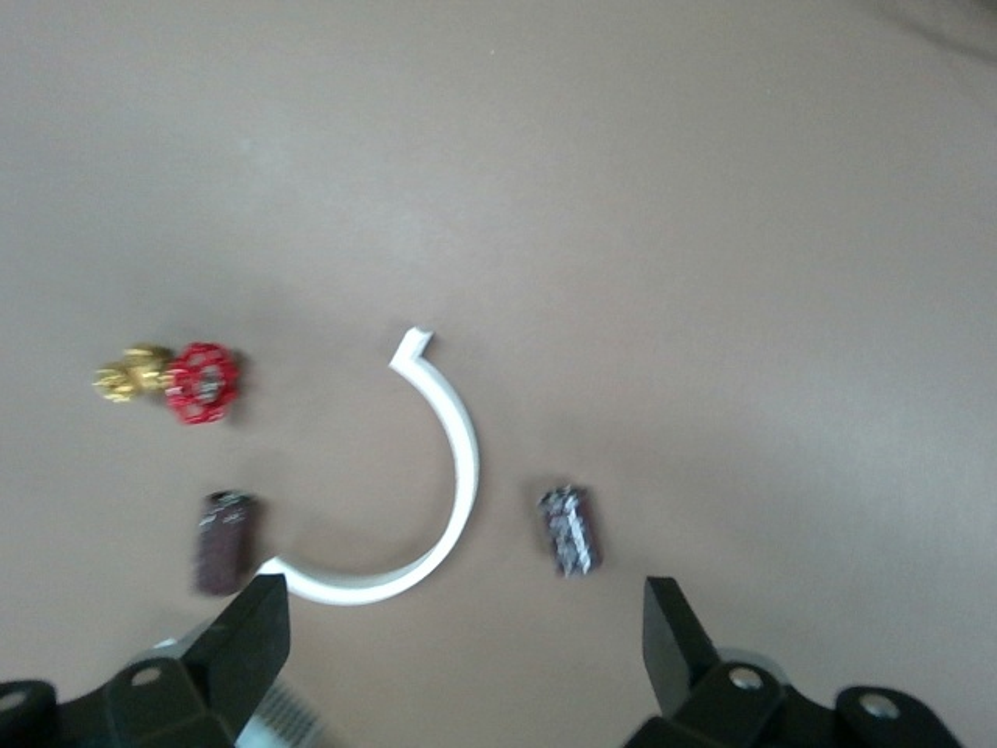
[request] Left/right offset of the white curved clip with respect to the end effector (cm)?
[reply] 10.5 left
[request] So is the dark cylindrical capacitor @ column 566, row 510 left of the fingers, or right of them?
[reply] right
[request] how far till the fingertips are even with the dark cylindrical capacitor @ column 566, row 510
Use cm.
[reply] 19.7
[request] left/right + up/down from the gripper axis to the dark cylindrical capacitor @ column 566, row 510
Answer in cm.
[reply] 4.8 right, then 3.3 down
